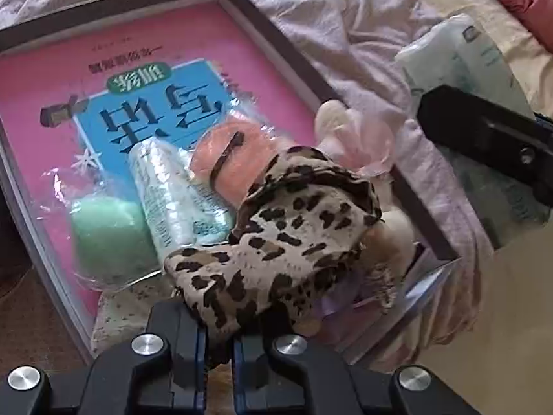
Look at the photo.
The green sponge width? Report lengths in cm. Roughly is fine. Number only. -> 4
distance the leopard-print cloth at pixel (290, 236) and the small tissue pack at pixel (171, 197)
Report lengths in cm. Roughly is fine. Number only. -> 10
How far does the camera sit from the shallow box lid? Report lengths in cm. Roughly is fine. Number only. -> 29
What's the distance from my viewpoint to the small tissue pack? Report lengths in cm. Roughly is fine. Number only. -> 19
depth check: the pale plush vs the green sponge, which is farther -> pale plush
